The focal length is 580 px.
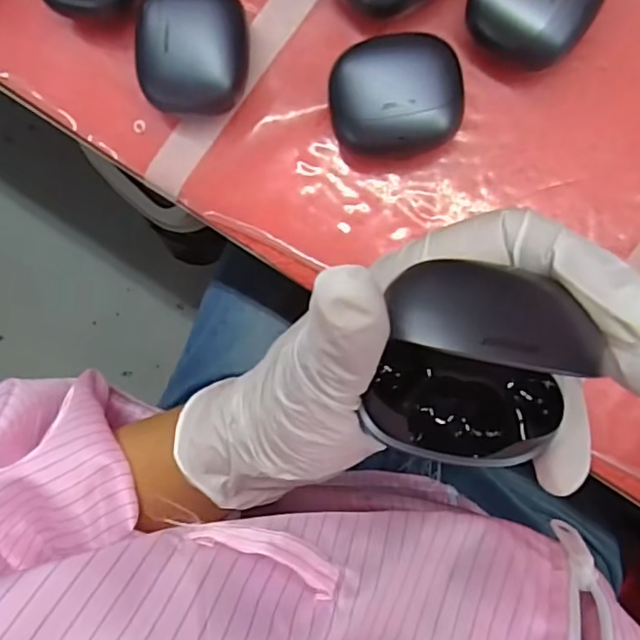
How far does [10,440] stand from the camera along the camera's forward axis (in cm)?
23.1

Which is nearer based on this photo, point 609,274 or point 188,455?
point 609,274

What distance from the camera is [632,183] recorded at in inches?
10.11

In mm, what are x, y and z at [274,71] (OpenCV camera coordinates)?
(-22, -117, 272)

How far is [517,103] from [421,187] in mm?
57

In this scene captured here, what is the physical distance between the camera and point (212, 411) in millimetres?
211

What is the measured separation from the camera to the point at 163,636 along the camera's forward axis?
0.131 meters

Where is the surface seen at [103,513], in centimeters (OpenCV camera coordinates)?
(-8.1, 7.3, 21.6)

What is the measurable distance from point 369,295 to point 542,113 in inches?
7.54

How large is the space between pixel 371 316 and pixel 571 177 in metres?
0.186

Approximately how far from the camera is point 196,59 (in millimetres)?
250

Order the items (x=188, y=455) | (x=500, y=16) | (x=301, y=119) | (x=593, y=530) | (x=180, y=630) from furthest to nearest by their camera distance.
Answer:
(x=593, y=530)
(x=301, y=119)
(x=500, y=16)
(x=188, y=455)
(x=180, y=630)

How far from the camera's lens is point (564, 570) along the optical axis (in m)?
0.194

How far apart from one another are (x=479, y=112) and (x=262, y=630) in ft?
0.743

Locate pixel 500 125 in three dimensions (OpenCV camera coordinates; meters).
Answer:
(0.083, -0.089, 0.263)

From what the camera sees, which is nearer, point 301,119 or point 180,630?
point 180,630

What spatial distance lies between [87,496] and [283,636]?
0.345 feet

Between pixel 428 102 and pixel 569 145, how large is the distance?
2.81 inches

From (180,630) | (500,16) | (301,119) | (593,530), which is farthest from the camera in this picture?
(593,530)

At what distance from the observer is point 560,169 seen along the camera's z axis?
0.261m

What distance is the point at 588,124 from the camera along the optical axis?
260 millimetres

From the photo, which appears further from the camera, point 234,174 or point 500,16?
point 234,174

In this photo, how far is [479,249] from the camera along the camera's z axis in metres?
0.160
